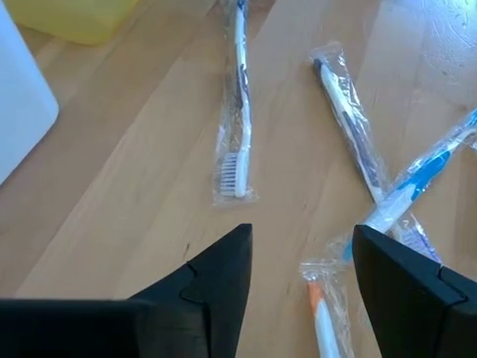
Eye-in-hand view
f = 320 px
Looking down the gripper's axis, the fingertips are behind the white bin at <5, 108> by 0.078 m.
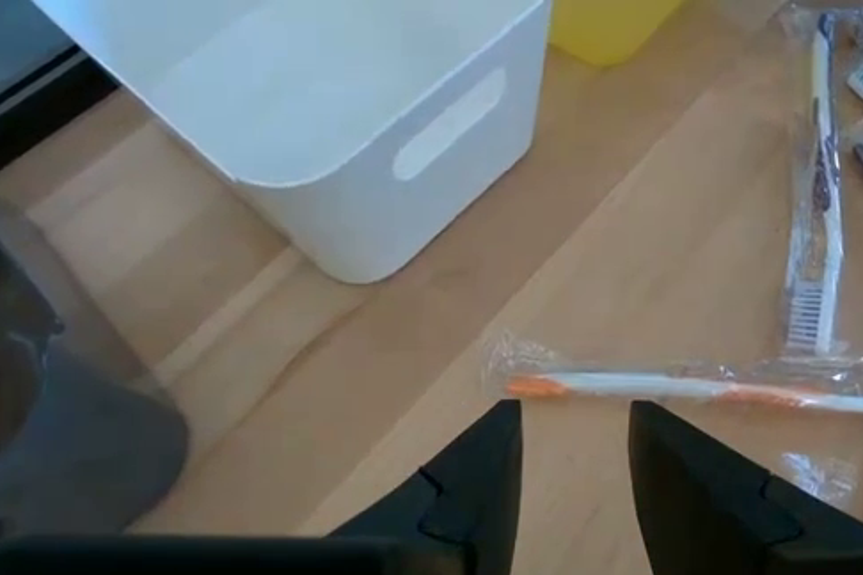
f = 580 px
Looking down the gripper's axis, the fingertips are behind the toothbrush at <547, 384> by 0.102 m.
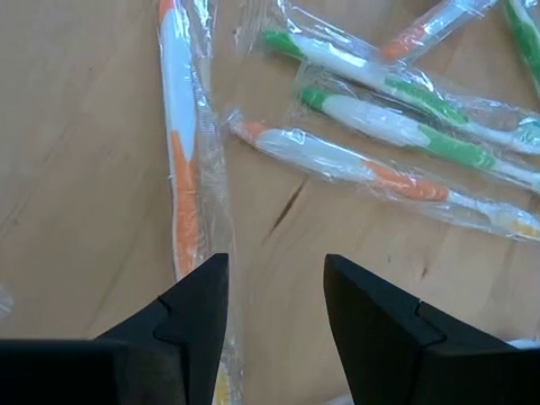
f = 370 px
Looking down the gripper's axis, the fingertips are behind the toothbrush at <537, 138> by 0.111 m.
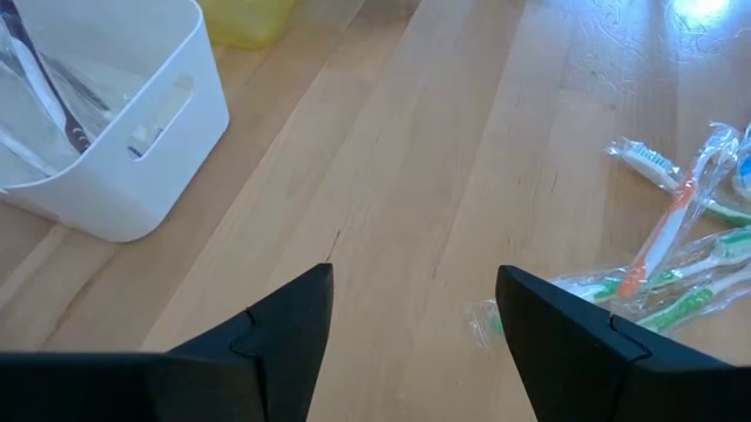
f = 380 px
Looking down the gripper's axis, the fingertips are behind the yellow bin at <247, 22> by 0.239 m.
